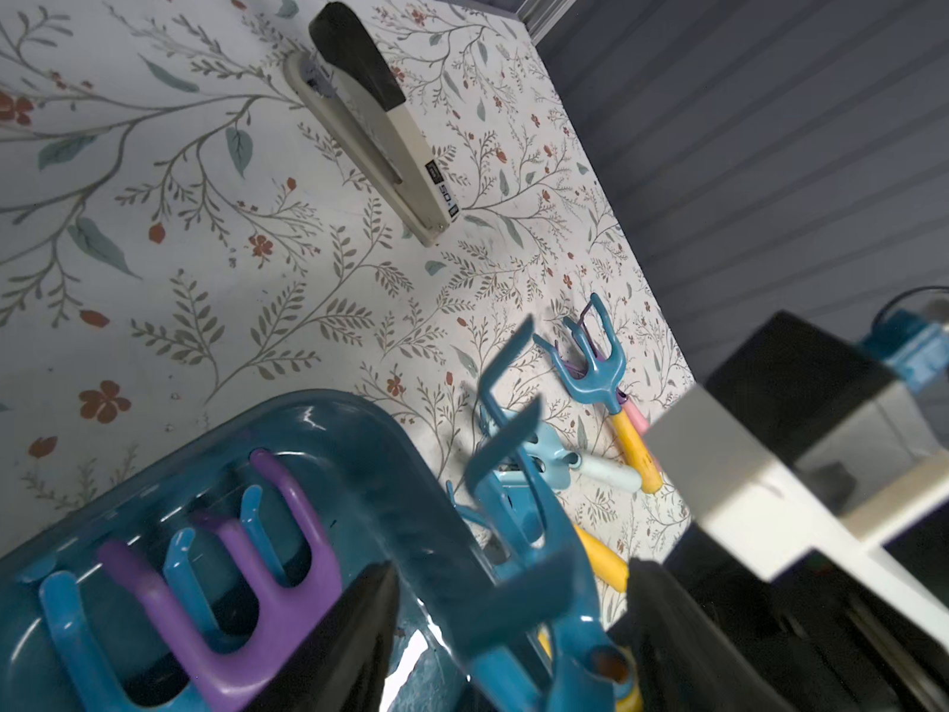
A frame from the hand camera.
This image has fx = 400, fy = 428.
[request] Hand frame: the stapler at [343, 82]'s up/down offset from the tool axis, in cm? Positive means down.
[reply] -12.0
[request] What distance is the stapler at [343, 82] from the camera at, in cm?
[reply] 26.8
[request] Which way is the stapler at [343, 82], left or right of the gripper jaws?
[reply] left
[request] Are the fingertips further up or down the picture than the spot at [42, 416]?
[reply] down
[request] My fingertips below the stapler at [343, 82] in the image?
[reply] yes
